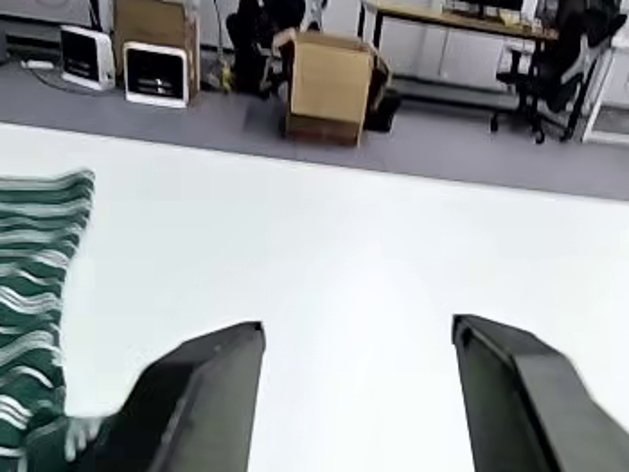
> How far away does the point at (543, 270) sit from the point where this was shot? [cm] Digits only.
41.7
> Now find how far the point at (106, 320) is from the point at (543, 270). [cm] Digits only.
31.4
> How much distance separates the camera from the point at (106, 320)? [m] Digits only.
0.303
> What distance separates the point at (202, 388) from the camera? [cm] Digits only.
7.4
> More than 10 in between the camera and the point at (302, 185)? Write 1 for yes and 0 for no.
1
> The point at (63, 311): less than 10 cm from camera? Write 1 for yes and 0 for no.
0
